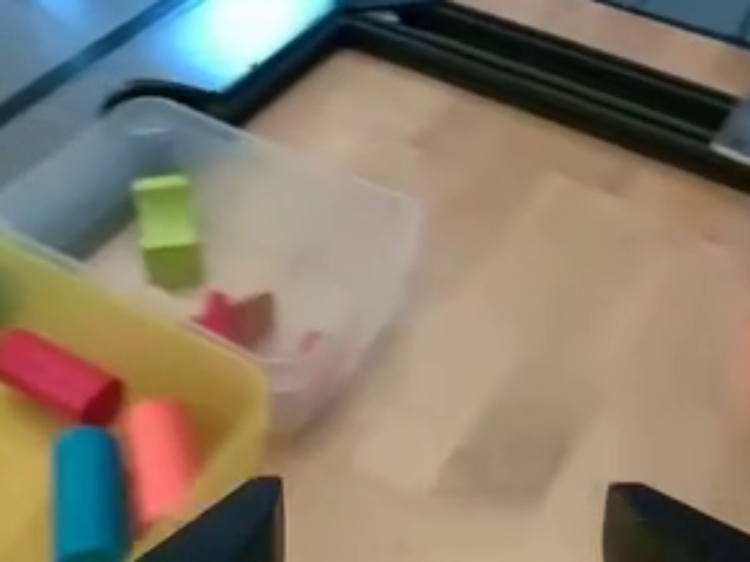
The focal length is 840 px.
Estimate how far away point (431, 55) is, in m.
0.600
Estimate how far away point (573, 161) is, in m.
0.549
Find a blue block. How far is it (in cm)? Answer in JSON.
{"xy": [91, 503], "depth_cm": 34.7}
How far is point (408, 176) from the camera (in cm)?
53.4
